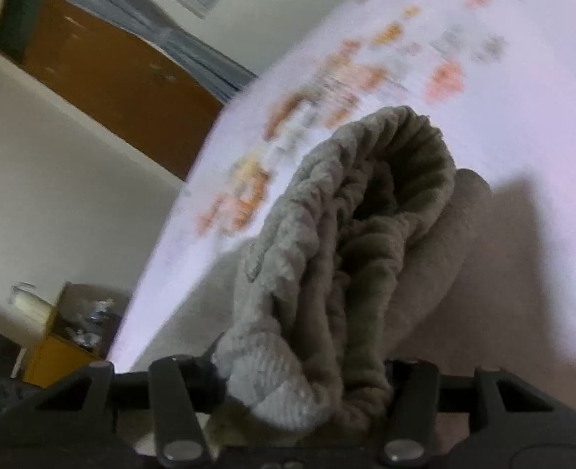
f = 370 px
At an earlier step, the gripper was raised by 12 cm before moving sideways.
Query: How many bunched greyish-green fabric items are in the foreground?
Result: One item
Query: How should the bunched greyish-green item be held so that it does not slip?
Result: Firmly, by a thick fold
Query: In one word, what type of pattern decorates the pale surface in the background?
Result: Floral
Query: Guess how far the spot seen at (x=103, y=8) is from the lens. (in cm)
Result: 164
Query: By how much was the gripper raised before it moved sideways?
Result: 12 cm
